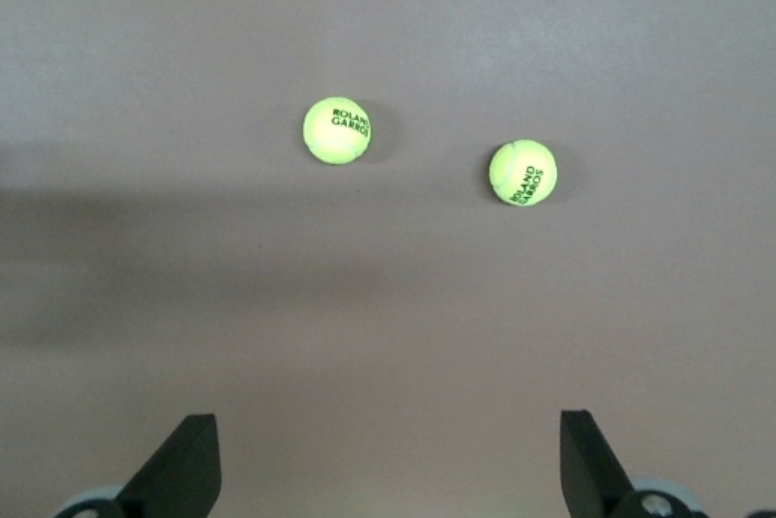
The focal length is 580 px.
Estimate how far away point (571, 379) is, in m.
0.680
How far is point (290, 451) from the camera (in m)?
0.703
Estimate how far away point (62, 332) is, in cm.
67.9
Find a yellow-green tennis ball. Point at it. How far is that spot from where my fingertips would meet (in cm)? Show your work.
Where the fingertips would meet: pixel (389, 422), depth ~ 16.4 cm
Yellow-green tennis ball: pixel (336, 129), depth ~ 57.0 cm
Ahead = object depth - fingertip depth = 57.0 - 16.4 = 40.6 cm
Right of the fingertips ~ -7.8 cm
Down from the fingertips ~ -13.9 cm
Total distance = sqrt(ahead**2 + right**2 + down**2) = sqrt(40.6**2 + (-7.8)**2 + (-13.9)**2) = 43.6 cm
